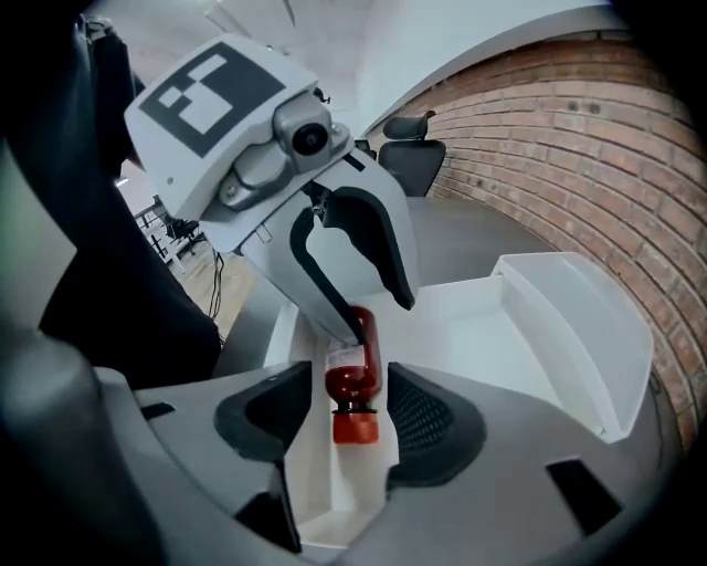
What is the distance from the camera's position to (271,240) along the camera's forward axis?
10.4 cm

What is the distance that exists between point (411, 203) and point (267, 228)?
0.660 metres

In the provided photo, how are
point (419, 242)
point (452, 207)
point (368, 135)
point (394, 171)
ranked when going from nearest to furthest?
1. point (419, 242)
2. point (452, 207)
3. point (394, 171)
4. point (368, 135)

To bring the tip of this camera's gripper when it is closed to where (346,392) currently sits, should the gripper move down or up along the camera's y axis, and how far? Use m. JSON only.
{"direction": "down", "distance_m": 0.022}

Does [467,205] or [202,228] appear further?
[467,205]

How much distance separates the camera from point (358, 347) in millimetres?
115

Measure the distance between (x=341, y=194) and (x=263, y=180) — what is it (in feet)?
0.173

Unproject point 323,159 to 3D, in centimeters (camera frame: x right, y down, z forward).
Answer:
(-2.0, -8.4, 9.9)

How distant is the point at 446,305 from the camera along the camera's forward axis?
0.558 feet

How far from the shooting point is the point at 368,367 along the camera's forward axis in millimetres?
107

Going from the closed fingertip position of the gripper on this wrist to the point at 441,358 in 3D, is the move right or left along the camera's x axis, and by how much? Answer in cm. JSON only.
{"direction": "right", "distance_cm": 9.5}

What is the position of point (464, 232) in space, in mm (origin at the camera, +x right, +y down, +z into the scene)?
(311, -136, 400)

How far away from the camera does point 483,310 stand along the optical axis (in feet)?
0.561

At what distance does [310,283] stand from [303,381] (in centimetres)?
6.4

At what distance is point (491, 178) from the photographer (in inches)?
21.78

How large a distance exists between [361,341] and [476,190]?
0.973m

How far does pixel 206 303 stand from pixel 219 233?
184.9 centimetres

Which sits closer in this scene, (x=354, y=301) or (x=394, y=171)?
(x=354, y=301)

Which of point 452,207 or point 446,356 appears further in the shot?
point 452,207

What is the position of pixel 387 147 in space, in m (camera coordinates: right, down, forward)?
(0.234, -0.887, 0.916)

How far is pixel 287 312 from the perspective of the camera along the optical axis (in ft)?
0.477

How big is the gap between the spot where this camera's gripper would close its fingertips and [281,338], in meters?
0.054

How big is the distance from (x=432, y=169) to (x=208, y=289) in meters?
2.218

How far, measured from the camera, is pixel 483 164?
1.874 ft

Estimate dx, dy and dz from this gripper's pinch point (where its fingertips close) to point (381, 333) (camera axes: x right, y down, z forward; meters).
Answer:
(0.039, 0.002, 0.065)

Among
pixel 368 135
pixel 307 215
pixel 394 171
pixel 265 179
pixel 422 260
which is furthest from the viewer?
pixel 368 135

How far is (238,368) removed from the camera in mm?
176
